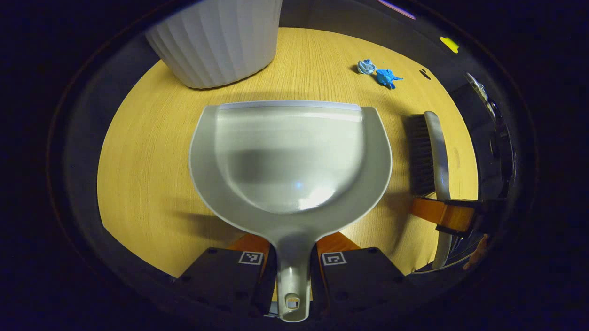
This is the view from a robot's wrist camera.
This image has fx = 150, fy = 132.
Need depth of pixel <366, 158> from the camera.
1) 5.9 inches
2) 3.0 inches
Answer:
1
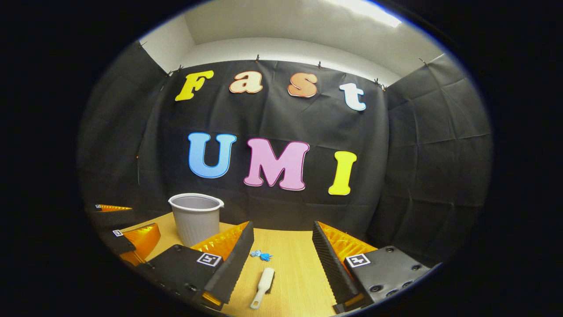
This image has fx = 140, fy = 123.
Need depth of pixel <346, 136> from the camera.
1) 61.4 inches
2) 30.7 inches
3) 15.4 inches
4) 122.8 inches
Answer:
2
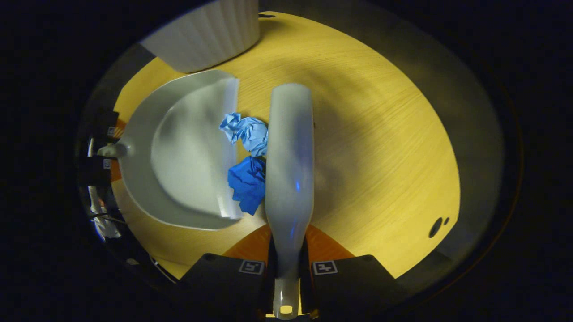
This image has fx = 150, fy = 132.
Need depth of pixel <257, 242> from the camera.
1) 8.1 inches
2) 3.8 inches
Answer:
2
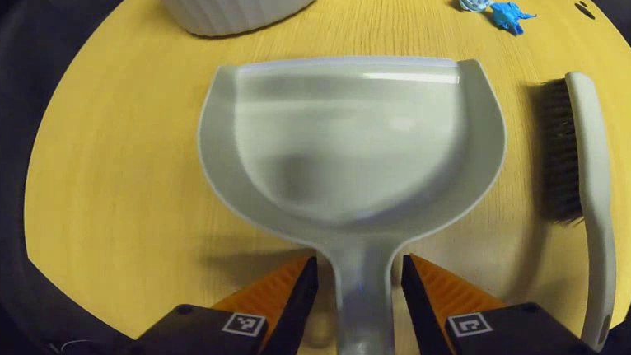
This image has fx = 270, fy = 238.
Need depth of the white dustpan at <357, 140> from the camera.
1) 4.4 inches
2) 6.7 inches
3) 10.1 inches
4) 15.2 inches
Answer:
2
